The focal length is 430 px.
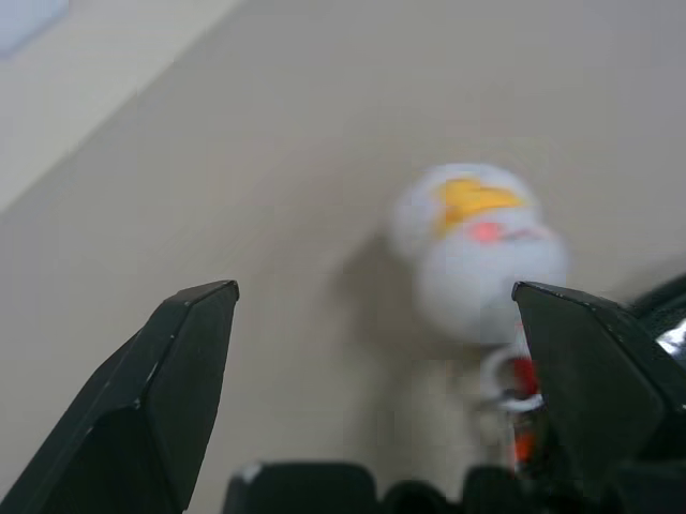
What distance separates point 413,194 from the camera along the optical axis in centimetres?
14.0

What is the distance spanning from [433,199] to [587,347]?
0.070 meters

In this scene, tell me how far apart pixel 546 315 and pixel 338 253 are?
0.338ft

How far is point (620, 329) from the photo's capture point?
0.070m

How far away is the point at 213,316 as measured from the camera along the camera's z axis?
0.282 ft

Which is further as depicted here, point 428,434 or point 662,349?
point 428,434

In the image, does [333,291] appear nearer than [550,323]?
No

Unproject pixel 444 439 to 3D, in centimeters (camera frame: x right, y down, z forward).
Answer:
(3.3, 5.8, 13.6)

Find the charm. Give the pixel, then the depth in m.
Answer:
(477, 252), 0.119 m

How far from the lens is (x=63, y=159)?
0.975ft

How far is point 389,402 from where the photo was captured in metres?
0.144

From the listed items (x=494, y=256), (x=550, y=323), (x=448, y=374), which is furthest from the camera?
(x=448, y=374)

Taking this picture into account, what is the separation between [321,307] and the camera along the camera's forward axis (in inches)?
6.54

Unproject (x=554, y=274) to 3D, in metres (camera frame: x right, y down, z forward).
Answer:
(0.062, 0.005, 0.123)

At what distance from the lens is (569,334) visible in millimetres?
79

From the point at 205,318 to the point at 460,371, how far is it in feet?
0.317

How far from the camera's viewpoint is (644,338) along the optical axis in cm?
6.8
